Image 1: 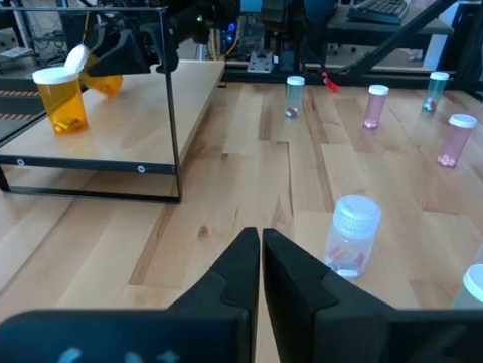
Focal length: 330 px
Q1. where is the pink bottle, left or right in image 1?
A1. right

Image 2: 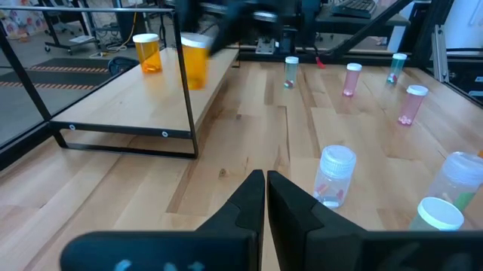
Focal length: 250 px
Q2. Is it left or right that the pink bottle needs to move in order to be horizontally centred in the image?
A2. left

